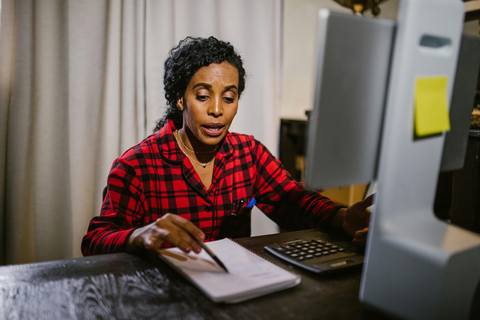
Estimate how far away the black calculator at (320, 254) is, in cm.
74.9
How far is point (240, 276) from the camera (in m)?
0.65
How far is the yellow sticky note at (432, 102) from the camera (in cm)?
54.0
